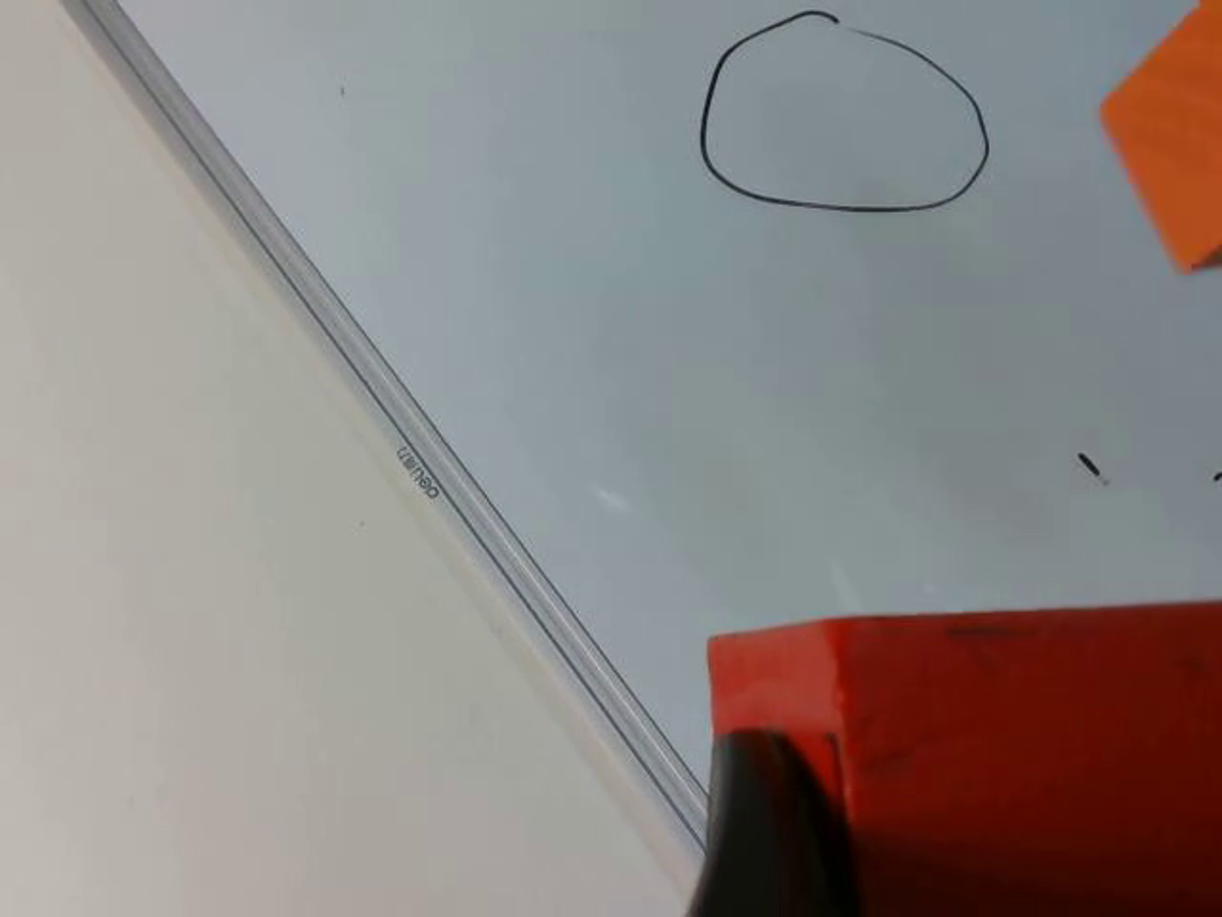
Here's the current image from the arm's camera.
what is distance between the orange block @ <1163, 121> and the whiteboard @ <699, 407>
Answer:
Around 6.8 in.
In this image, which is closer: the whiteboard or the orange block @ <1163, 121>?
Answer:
The orange block.
